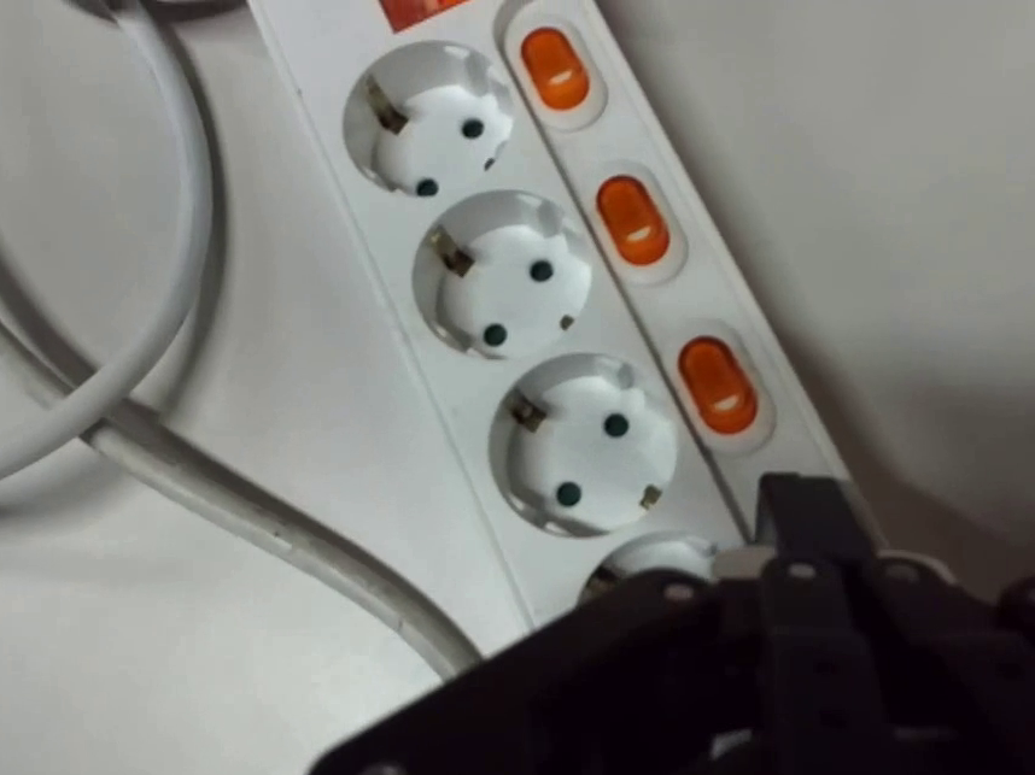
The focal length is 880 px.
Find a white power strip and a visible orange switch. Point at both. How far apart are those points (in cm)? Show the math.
White power strip: at (604, 371), depth: about 19.5 cm
Visible orange switch: at (717, 381), depth: about 18.7 cm
Gap in the image plane: about 2.4 cm
Depth gap = 19.5 - 18.7 = 0.8 cm
Distance = sqrt(gap in the image plane^2 + depth gap^2) = sqrt(2.4^2 + 0.8^2) = 2.5 cm
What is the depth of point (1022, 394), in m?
0.215
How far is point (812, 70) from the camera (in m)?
0.235
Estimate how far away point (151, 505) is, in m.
0.226
